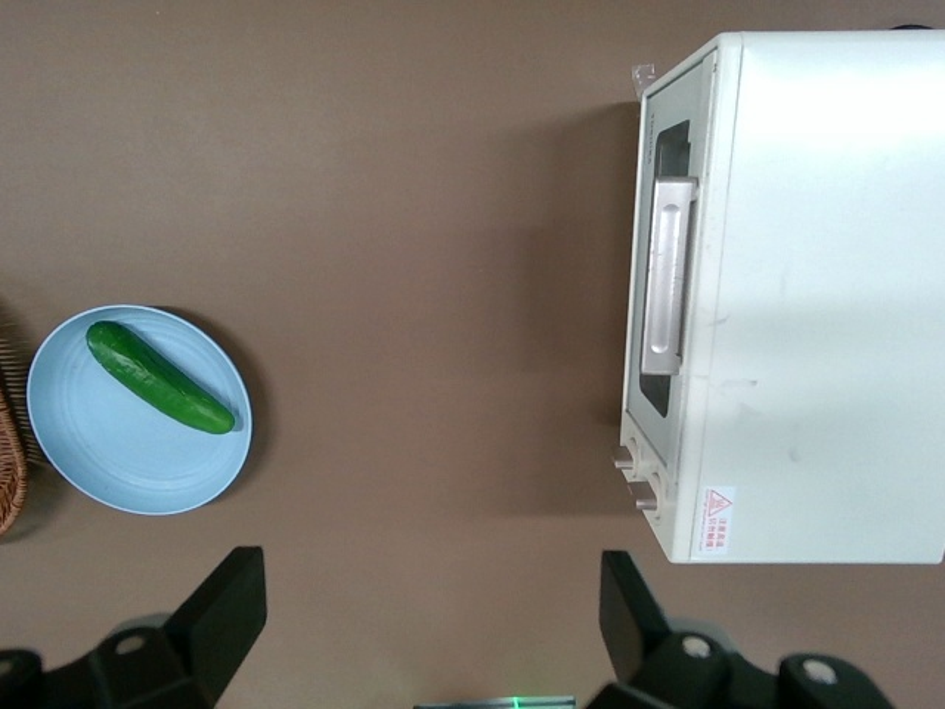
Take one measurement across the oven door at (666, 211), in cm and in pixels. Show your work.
True span ≈ 28.5 cm
Endpoints: (645, 434), (679, 75)
Span in pixels = sqrt((679 - 645)^2 + (434 - 75)^2) = 361 px
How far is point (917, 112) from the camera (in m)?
0.336
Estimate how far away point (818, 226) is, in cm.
35.3
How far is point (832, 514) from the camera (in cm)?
40.2
